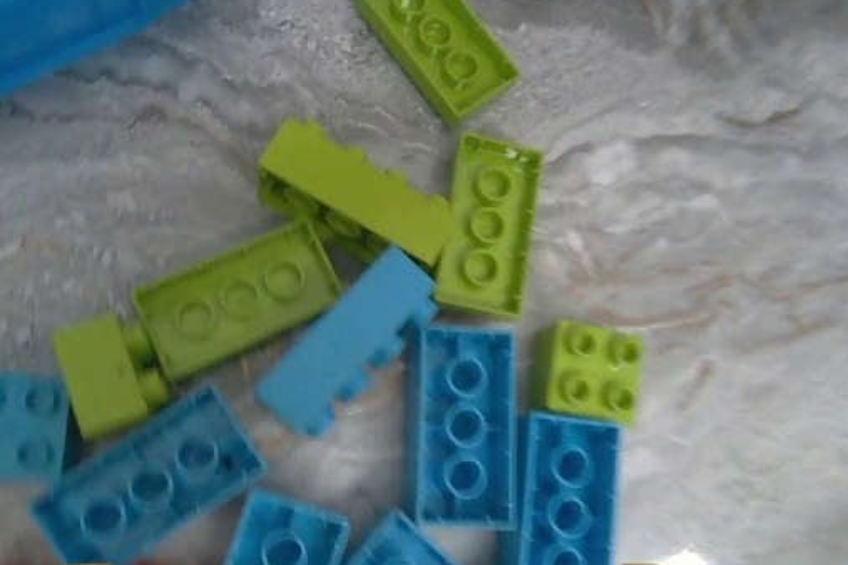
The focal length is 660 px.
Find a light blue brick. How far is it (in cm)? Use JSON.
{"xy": [357, 336], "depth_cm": 20.0}
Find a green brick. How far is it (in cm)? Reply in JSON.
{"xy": [417, 12], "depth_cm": 24.1}
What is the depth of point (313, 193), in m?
0.20
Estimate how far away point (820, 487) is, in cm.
24.9
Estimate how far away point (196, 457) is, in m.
0.20
